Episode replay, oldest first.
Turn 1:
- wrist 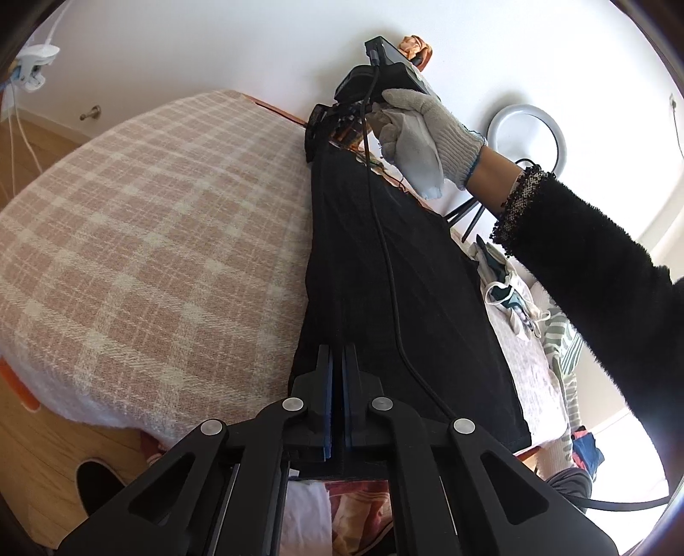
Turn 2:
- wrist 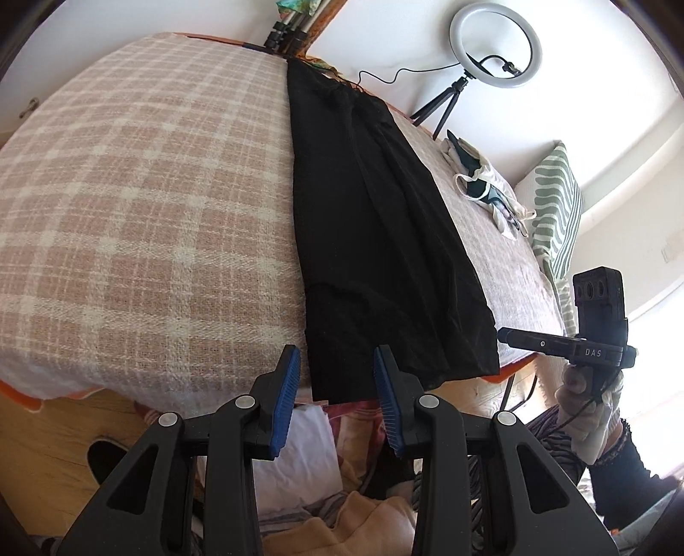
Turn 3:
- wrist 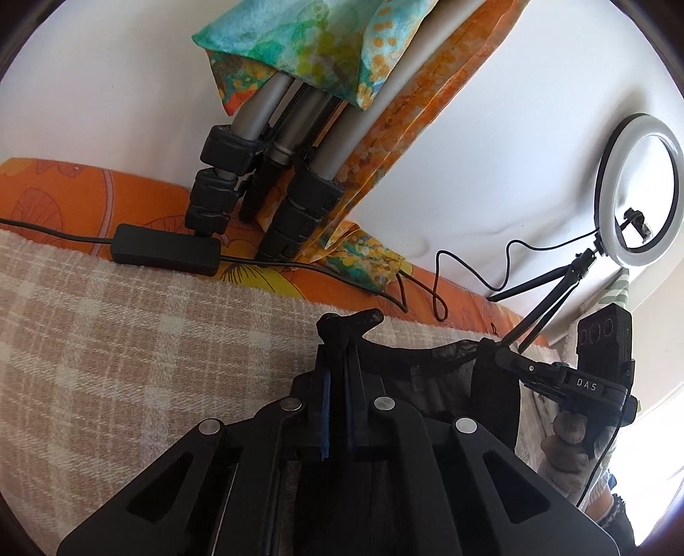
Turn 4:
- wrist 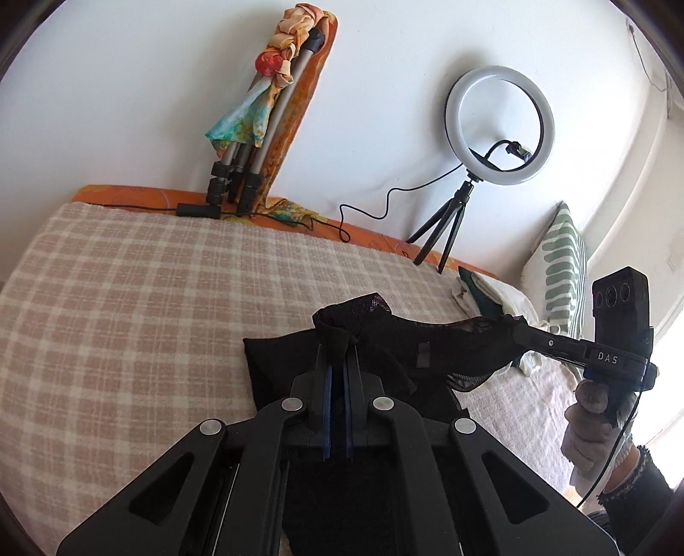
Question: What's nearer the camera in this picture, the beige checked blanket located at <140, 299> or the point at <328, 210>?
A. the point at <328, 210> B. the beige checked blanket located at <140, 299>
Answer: B

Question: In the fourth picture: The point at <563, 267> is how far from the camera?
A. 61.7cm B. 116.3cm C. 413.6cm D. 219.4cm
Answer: A

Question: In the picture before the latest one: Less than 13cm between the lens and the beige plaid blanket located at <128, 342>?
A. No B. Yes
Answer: B

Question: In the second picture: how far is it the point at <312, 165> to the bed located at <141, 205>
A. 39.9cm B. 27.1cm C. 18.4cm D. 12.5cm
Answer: D

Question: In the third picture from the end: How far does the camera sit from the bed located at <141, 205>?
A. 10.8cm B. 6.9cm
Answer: A

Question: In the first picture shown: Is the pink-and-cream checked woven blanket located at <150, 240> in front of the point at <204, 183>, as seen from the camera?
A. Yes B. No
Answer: A

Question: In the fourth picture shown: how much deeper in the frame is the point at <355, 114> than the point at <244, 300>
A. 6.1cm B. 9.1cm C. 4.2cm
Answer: B

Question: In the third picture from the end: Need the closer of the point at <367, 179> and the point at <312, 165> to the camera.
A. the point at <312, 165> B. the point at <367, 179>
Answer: A

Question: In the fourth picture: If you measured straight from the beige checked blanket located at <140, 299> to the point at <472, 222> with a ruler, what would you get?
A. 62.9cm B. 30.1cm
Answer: A

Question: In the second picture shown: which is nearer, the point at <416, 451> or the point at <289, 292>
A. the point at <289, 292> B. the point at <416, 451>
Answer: B

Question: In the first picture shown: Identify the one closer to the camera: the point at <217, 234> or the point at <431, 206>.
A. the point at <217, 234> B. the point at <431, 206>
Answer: A

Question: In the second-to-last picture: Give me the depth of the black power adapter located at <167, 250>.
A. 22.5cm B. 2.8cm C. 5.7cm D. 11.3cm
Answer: D

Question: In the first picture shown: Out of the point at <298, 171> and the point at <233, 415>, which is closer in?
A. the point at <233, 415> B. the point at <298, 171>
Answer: A

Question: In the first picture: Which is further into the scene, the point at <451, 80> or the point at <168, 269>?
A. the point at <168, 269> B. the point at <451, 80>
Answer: B

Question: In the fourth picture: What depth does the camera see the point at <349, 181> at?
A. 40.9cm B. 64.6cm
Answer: A

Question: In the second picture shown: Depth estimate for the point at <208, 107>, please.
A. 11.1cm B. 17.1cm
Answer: B

